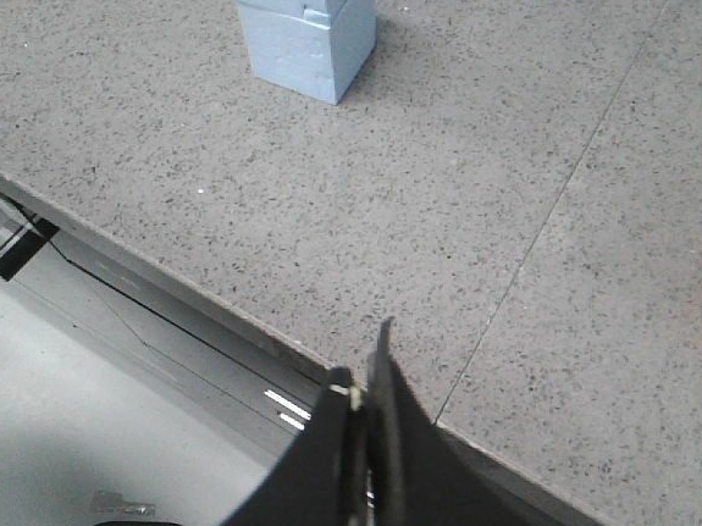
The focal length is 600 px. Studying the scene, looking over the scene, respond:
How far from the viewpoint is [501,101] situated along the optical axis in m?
0.370

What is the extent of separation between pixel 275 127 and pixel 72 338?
106.2 cm

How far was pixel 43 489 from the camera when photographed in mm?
1121

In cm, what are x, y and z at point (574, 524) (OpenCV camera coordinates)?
(10.1, 11.8, 27.8)

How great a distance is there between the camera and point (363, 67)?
1.275 feet

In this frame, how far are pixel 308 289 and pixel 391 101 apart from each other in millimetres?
138

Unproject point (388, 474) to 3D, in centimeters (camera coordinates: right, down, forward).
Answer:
(0.5, 2.8, 8.0)

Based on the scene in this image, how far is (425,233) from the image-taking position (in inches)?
12.85

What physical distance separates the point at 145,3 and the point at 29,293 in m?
1.053

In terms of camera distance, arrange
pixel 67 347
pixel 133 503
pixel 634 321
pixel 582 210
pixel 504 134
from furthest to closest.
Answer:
pixel 67 347
pixel 133 503
pixel 504 134
pixel 582 210
pixel 634 321

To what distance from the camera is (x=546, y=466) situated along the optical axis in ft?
0.877

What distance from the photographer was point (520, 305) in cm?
30.4

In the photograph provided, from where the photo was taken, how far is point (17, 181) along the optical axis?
1.160 ft

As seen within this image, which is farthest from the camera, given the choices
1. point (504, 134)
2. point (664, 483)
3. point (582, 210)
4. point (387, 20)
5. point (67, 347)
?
point (67, 347)

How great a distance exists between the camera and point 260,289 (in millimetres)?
314

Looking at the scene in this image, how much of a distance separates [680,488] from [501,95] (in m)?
0.235

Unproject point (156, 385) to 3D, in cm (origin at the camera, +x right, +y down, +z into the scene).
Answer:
(-38.4, 24.1, 120.4)

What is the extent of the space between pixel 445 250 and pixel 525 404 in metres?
0.088

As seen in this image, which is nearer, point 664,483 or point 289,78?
point 664,483

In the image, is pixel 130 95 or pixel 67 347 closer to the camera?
pixel 130 95

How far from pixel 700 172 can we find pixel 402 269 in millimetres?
180

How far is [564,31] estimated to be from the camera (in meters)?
0.399

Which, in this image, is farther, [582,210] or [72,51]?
[72,51]
